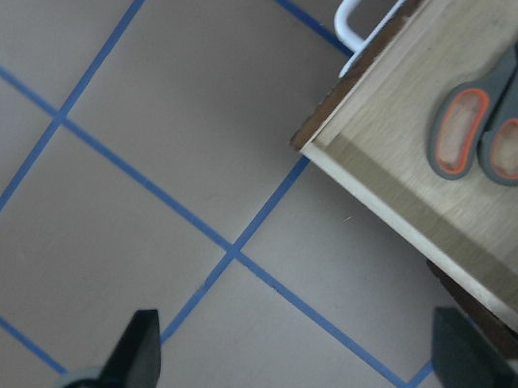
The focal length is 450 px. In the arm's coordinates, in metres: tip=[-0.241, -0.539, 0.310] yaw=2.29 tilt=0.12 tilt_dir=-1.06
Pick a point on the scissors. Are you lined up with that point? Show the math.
Scissors: at (485, 108)
Where the gripper would land: (304, 188)
Gap right in the image ≈ 0.132 m
Gap up in the image ≈ 0.078 m
Image right, in the arm's axes = (cos(yaw), sin(yaw)) = (cos(2.29), sin(2.29)) = (-0.659, 0.752)
Image up, in the arm's axes = (-sin(yaw), cos(yaw)) = (-0.752, -0.659)
Move = gap right * image right + gap up * image up = 0.132 * (-0.659, 0.752) + 0.078 * (-0.752, -0.659) = (-0.146, 0.048) m
Target = tip + move = (-0.241, -0.539) + (-0.146, 0.048) = (-0.387, -0.491) m
Length of the move = sqrt((-0.146)^2 + 0.048^2) = 0.154 m
Lined up (within 0.02 m)? 0.154 >= 0.02, so no
